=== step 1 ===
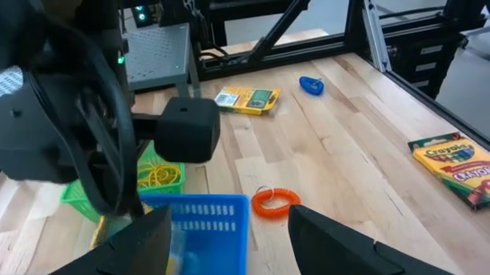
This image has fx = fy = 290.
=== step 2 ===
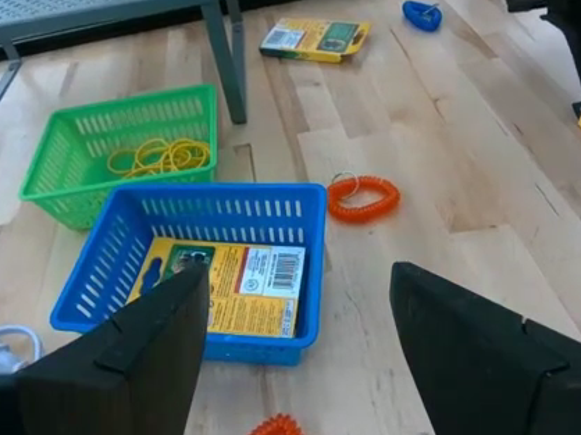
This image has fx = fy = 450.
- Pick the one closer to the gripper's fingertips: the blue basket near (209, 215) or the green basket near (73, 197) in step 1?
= blue basket
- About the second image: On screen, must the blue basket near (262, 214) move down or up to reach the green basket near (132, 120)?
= up
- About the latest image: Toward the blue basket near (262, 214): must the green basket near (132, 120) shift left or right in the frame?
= right
